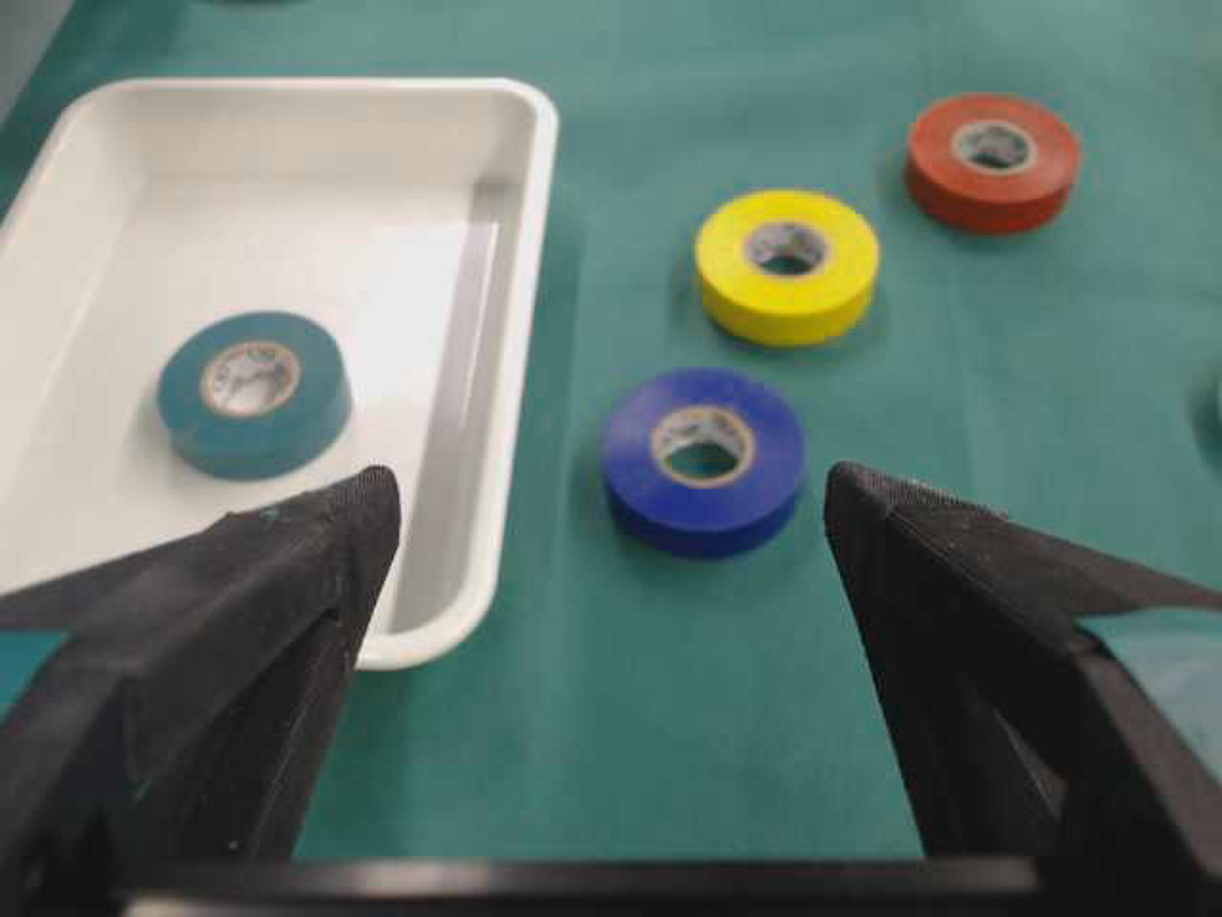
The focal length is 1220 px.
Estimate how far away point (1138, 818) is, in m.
0.09
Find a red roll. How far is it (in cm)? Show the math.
Pixel: (995, 161)
Endpoints: (907, 164), (1077, 164)
Apparent span = 1077 − 907 = 170 px
Real span ≈ 7.3 cm
Depth = focal length × real span ÷ apparent span = 1220 × 7.3 ÷ 170 = 52.4 cm
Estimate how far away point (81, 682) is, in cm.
9.2
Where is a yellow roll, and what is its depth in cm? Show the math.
Pixel: (787, 258)
Endpoints: (697, 267), (877, 267)
Apparent span = 877 − 697 = 180 px
Real span ≈ 7.3 cm
Depth = focal length × real span ÷ apparent span = 1220 × 7.3 ÷ 180 = 49.5 cm
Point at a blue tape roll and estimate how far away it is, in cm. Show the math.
Pixel: (694, 516)
Endpoints: (602, 463), (804, 463)
Apparent span = 804 − 602 = 202 px
Real span ≈ 7.3 cm
Depth = focal length × real span ÷ apparent span = 1220 × 7.3 ÷ 202 = 44.1 cm
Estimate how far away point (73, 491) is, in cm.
46.3
